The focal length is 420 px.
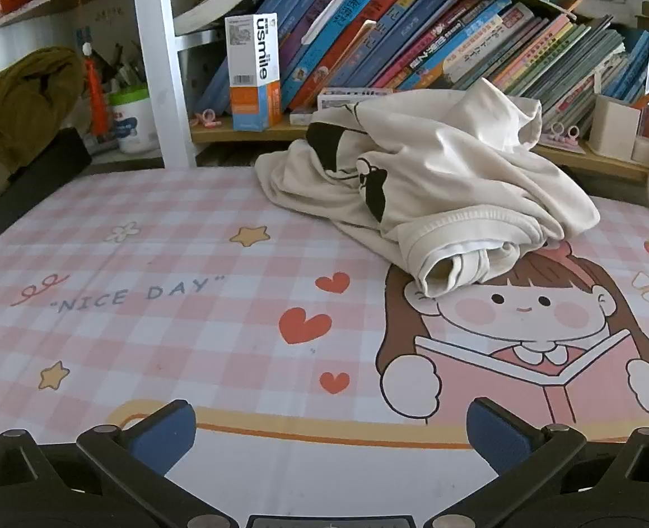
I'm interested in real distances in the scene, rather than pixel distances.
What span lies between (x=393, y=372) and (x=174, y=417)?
145 mm

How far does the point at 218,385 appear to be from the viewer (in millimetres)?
226

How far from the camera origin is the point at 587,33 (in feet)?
1.301

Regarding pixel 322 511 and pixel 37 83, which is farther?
pixel 37 83

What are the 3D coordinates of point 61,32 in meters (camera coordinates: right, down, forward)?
(-0.556, -0.508, 0.665)

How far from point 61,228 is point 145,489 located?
444 millimetres

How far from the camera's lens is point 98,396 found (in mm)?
219

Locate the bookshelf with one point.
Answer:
(388, 55)

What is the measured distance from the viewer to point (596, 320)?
25.2cm

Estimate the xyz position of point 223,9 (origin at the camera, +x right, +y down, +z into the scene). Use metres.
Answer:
(-0.124, -0.315, 0.439)

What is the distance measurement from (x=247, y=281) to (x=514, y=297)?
19.4 centimetres

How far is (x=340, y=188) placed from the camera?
0.364 meters

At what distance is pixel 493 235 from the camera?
28.3cm

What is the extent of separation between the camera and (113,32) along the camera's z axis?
0.691m

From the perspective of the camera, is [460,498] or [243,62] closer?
[460,498]

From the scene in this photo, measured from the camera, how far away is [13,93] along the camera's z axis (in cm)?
40.1

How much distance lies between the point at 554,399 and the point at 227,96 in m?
0.524

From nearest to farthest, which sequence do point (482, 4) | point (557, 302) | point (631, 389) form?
1. point (631, 389)
2. point (557, 302)
3. point (482, 4)

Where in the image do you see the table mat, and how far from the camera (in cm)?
[153,274], 32.2 cm
